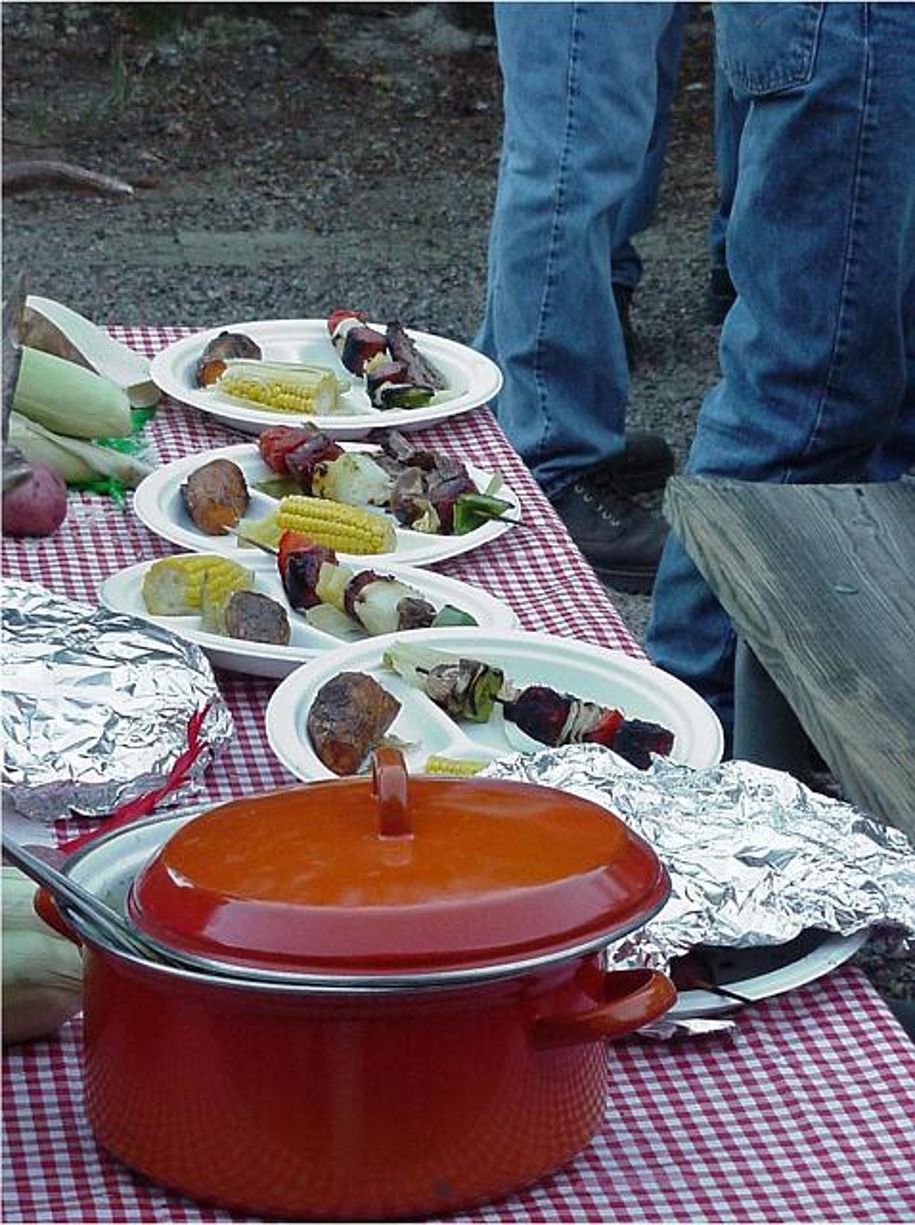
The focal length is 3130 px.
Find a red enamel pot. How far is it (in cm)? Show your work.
Pixel: (364, 992)
Edges: (89, 1049), (663, 900)
Apparent size = sqrt((663 - 89)^2 + (1049 - 900)^2) = 593 px
Real size: about 25.5 cm
Depth = focal length * real size / apparent size = 3130 * 25.5 / 593 = 134.6 cm
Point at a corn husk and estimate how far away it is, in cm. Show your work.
Pixel: (75, 456)
Edges: (10, 433), (142, 479)
Apparent size = sqrt((142 - 10)^2 + (479 - 433)^2) = 140 px
Real size: about 9.8 cm
Depth = focal length * real size / apparent size = 3130 * 9.8 / 140 = 219.1 cm
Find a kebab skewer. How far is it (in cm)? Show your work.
Pixel: (525, 705)
Edges: (383, 659), (667, 751)
Apparent size = sqrt((667 - 383)^2 + (751 - 659)^2) = 299 px
Real size: about 16.9 cm
Depth = focal length * real size / apparent size = 3130 * 16.9 / 299 = 176.9 cm
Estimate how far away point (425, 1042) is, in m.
1.328
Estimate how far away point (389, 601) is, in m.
1.940
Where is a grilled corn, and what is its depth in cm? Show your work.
Pixel: (280, 387)
Edges: (217, 379), (337, 395)
Apparent size = sqrt((337 - 217)^2 + (395 - 379)^2) = 121 px
Real size: about 9.2 cm
Depth = focal length * real size / apparent size = 3130 * 9.2 / 121 = 238.0 cm
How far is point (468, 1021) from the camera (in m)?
1.333
